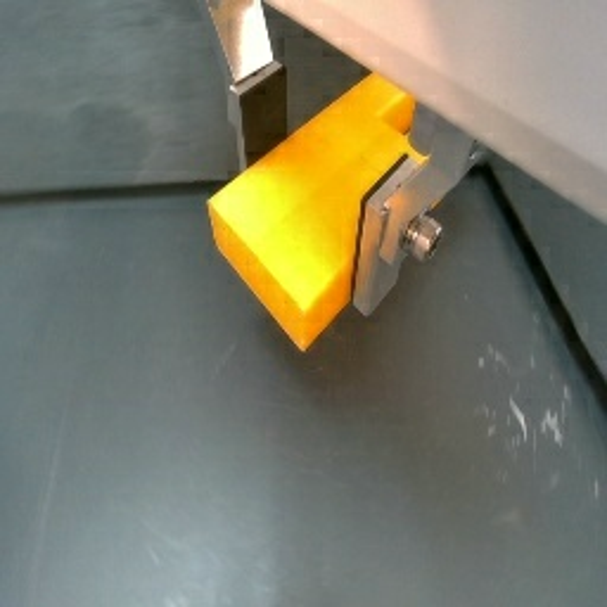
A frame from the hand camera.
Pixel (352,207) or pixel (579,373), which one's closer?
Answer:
Pixel (352,207).
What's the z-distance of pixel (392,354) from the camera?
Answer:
7.4 inches.
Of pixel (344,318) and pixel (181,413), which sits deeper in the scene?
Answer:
Pixel (344,318).
